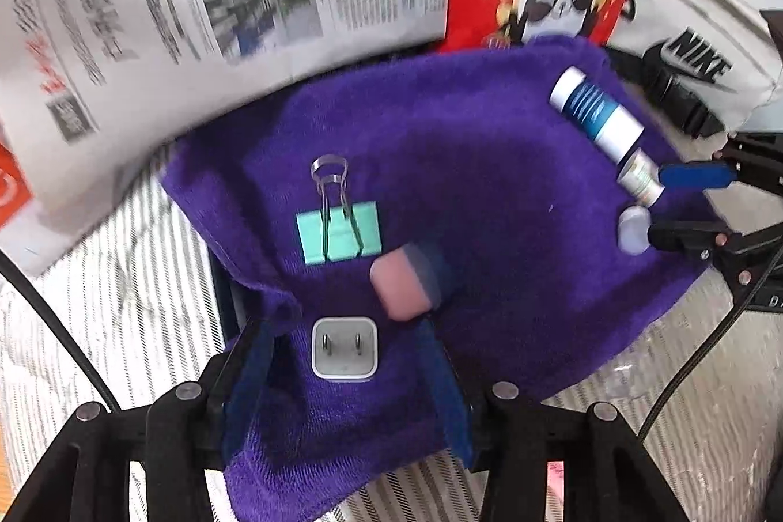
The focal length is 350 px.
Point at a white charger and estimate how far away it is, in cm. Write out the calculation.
Location: (345, 348)
Endpoints: (311, 349), (378, 349)
Span in pixels = 378 - 311 = 67 px
Real span ≈ 2.7 cm
Distance = focal length × real span / span in pixels = 350 × 2.7 / 67 = 14.1 cm
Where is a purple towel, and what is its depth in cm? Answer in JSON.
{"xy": [468, 190], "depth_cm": 20.2}
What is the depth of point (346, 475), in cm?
11.2
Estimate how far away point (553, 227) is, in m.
0.188
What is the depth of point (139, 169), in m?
0.226
